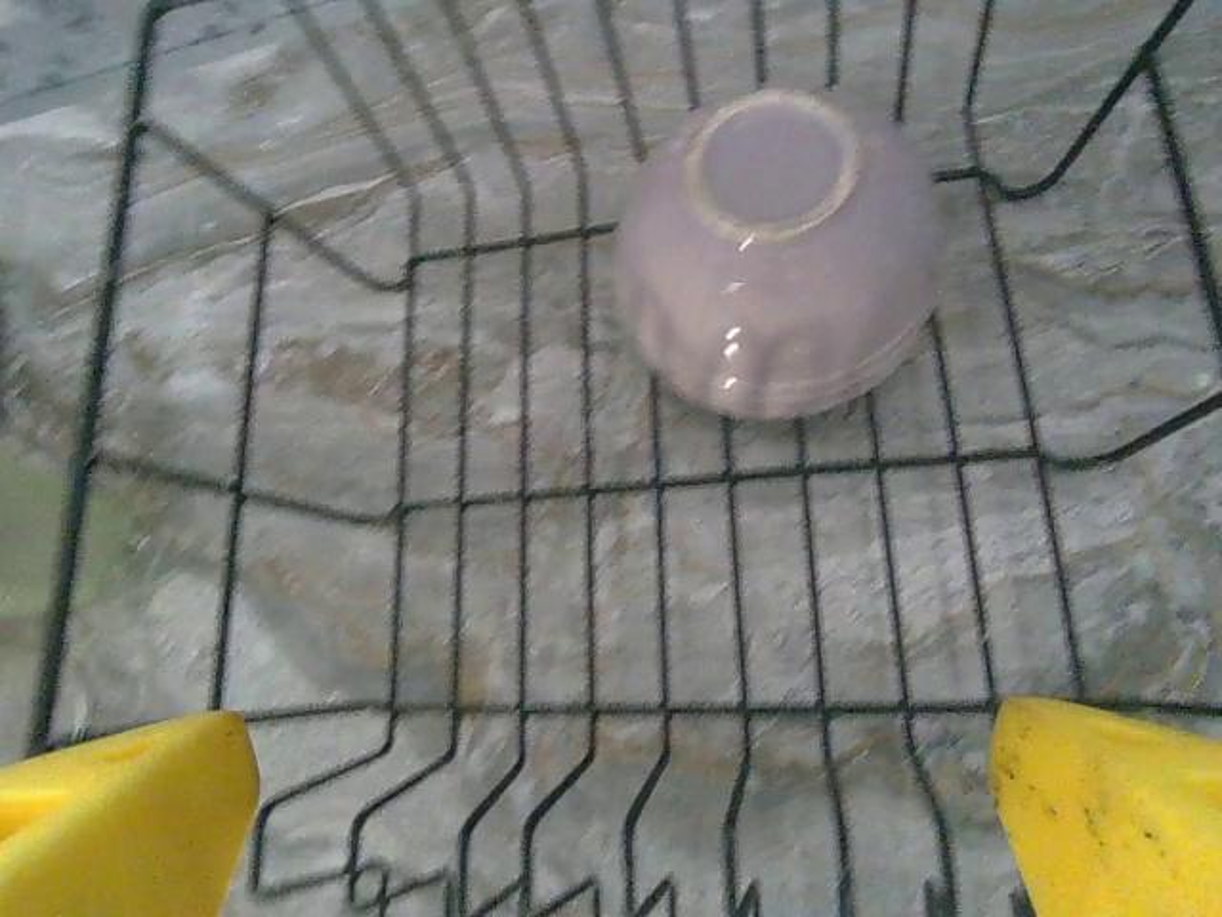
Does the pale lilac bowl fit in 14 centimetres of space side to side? Yep
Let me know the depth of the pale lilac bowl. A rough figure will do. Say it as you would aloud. Twenty-two centimetres
